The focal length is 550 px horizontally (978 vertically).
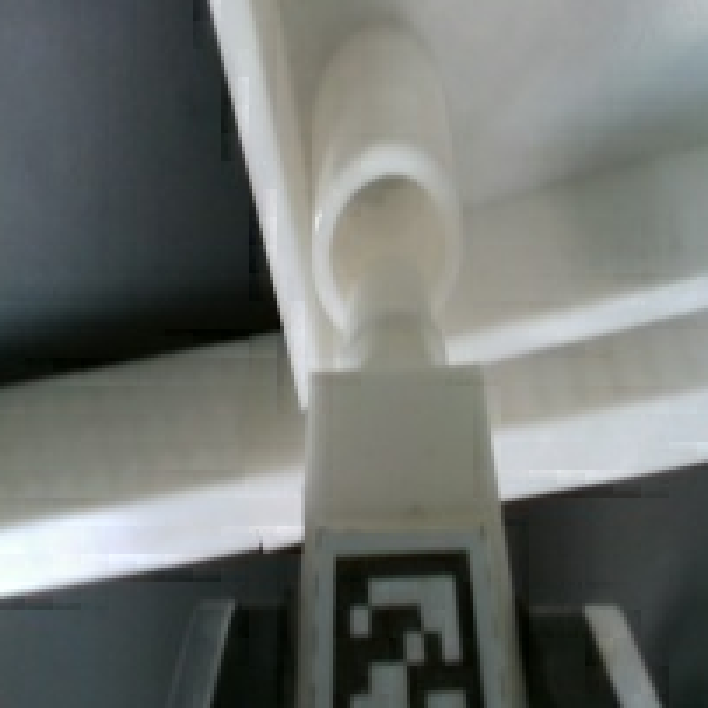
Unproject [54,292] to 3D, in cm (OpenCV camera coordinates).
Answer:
(-8.6, -1.0, 16.1)

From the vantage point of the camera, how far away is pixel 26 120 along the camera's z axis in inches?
5.38

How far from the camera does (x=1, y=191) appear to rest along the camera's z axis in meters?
0.145

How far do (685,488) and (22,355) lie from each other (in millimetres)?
241

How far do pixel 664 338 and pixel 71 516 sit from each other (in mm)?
166

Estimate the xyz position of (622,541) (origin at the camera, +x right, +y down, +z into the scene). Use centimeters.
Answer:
(11.5, 4.5, 23.6)

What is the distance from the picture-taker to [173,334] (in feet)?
0.559

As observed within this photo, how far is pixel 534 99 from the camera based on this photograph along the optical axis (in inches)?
5.33

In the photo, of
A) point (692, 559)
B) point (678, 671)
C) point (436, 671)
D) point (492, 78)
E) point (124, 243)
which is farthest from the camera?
point (678, 671)

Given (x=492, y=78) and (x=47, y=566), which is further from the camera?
(x=47, y=566)

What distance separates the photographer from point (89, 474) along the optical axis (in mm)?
160

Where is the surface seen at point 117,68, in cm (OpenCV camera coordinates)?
(-5.5, -3.8, 13.2)

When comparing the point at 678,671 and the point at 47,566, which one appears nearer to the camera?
the point at 47,566

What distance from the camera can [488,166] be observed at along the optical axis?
0.143m

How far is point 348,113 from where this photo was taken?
11.8 centimetres

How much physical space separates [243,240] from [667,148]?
11.4cm

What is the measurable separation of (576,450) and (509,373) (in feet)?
0.073

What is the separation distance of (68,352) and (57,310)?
10mm

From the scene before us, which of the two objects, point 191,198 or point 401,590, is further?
point 191,198

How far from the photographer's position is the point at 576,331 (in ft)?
0.450

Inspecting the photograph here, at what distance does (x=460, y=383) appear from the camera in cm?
8.4

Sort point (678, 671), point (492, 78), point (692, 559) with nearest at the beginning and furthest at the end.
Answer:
point (492, 78), point (692, 559), point (678, 671)
